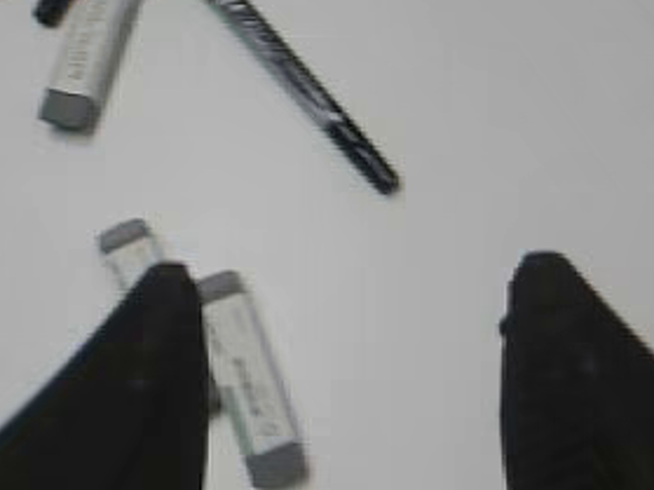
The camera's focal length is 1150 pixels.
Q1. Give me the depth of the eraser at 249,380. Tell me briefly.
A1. Relative to the camera, the eraser at 249,380 sits at a depth of 33.0 centimeters.

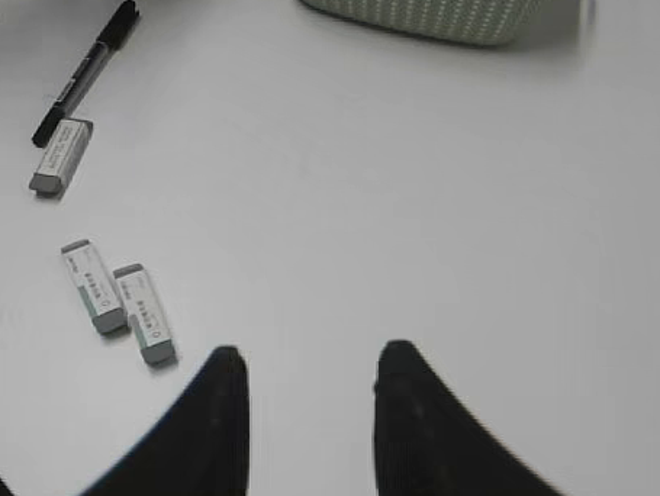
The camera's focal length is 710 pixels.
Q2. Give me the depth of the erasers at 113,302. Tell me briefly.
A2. Relative to the camera, the erasers at 113,302 sits at a depth of 36.2 centimeters.

